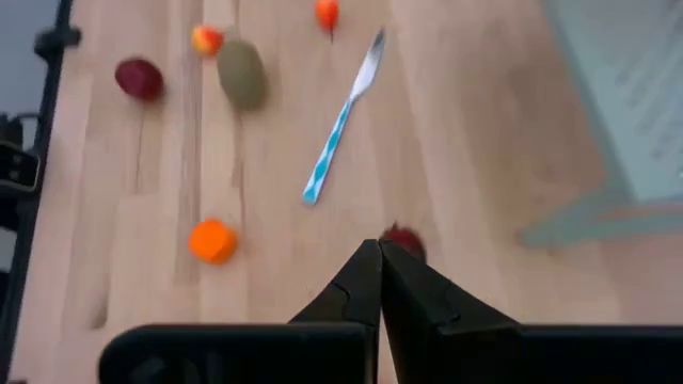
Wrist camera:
The surface at <258, 298> lies at roughly thirty-two centimetres from the camera.
Seen from the camera, the surface at <8, 128> lies at a depth of thirty-eight centimetres.
The surface at <447, 293> is at a depth of seven centimetres.
The nearer to the camera, of the surface at <157, 193> and the surface at <98, 26>, is the surface at <157, 193>.
The camera sees the surface at <41, 80> at a depth of forty-three centimetres.
From where the picture was taken, the surface at <645, 161> is about eighteen centimetres away.
